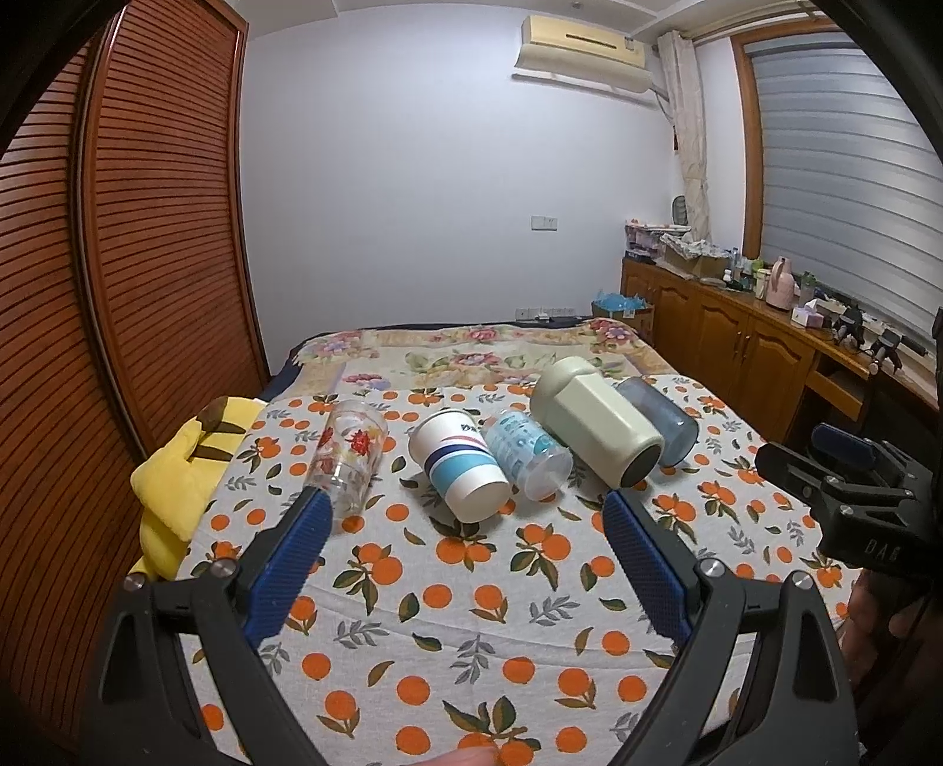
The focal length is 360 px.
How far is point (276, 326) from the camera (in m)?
2.114
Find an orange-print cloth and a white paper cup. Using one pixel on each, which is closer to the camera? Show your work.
Orange-print cloth: at (430, 634), depth ~ 20.3 cm
White paper cup: at (447, 445), depth ~ 29.9 cm
Compare the depths: 20.3 < 29.9
Closer to the camera: orange-print cloth
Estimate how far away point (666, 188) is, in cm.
198.9
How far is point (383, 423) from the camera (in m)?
0.354
